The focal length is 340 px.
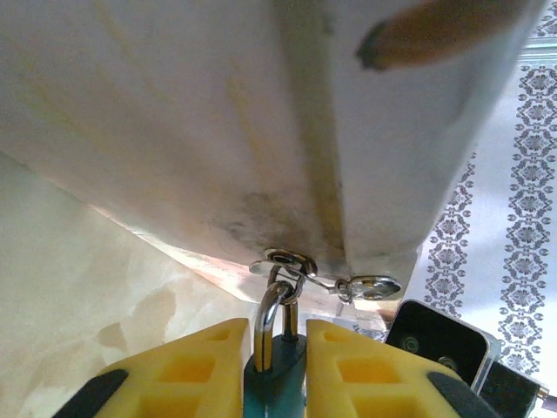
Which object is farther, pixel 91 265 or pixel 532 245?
pixel 532 245

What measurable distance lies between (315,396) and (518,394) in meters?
0.134

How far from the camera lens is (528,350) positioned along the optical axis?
62.9 cm

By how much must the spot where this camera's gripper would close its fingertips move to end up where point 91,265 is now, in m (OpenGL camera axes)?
(-0.052, 0.019, -0.003)

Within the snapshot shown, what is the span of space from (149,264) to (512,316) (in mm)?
740

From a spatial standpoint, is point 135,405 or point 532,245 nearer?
point 135,405

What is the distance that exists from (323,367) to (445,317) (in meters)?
0.118

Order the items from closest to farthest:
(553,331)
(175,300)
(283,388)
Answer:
(283,388) → (175,300) → (553,331)

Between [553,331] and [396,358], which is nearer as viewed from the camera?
[396,358]

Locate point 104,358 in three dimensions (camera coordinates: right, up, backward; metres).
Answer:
(-0.052, -0.045, -0.105)

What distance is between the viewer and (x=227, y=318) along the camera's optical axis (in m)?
0.189

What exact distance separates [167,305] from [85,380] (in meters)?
0.040

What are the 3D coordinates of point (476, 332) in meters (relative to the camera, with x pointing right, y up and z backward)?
(0.090, -0.053, -0.149)

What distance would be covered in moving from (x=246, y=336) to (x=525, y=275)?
745 mm

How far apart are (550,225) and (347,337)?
2.463 feet

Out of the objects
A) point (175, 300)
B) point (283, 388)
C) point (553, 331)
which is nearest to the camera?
point (283, 388)

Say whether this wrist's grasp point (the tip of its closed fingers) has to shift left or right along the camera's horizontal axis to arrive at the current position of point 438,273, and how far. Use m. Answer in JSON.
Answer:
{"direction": "right", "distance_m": 0.331}

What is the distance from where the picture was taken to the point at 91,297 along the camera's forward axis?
0.098m

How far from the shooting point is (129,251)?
110 millimetres

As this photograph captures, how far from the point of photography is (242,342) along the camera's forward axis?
0.250ft

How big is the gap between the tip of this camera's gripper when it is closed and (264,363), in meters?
0.015

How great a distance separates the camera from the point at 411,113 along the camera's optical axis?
3.7 centimetres

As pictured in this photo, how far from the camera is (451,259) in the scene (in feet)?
2.229

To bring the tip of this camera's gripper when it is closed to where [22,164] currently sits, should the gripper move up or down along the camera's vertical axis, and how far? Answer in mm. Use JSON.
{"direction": "up", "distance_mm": 45}

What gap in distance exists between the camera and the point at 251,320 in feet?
0.731

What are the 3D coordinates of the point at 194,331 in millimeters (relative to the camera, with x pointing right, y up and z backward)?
(-36, -55, -156)

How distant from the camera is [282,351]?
8.4 centimetres
